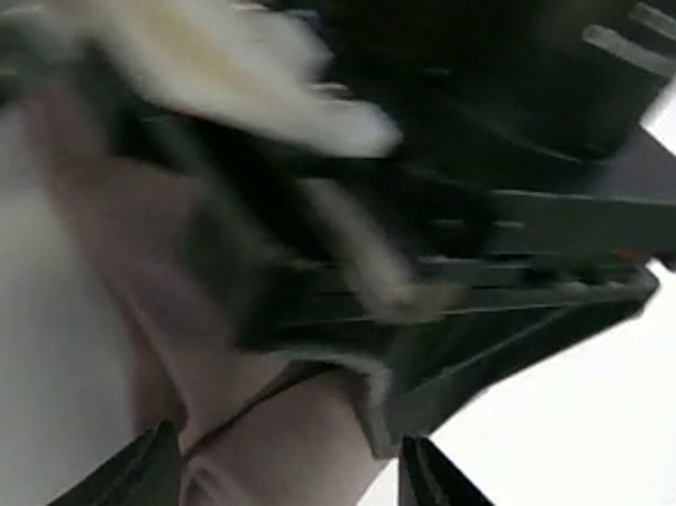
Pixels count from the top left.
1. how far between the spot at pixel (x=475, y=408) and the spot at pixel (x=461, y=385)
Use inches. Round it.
3 in.
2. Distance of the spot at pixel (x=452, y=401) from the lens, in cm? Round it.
20 cm.
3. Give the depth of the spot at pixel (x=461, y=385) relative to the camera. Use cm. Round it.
19 cm.
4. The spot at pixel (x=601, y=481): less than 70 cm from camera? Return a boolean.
True
